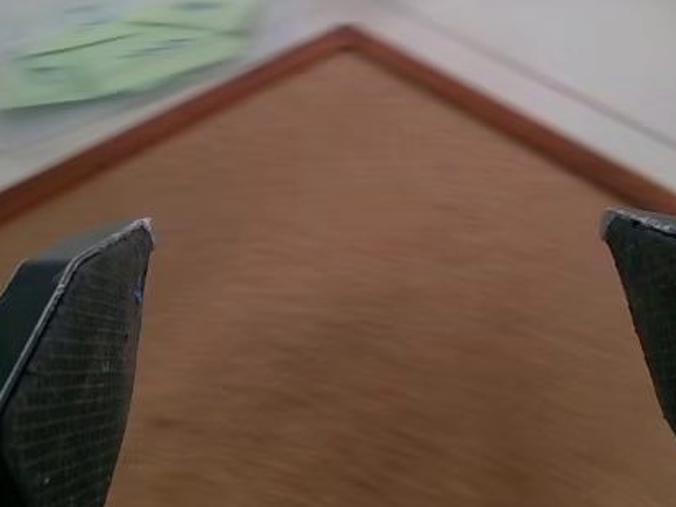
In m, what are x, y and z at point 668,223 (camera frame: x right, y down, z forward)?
(0.044, -0.004, 0.087)

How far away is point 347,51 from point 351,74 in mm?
22

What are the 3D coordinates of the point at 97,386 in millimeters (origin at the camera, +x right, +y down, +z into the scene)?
(-28, 15, 76)

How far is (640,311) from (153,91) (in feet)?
0.91

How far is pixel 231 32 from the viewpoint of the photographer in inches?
13.94

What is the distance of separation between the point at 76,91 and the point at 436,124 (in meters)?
0.18

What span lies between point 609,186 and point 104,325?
0.766ft

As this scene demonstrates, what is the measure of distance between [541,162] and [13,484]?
0.834 feet

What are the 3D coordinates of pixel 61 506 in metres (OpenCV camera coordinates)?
(-0.028, 0.025, 0.066)

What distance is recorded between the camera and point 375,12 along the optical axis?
1.239 feet

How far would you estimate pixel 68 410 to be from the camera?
6.8cm

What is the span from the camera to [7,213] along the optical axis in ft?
0.82

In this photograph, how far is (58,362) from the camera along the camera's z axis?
0.07 m

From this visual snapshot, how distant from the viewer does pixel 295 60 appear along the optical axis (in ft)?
1.07

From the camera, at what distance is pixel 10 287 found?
0.230ft

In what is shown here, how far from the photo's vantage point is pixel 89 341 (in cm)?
7.4

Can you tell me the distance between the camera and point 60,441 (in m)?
0.07
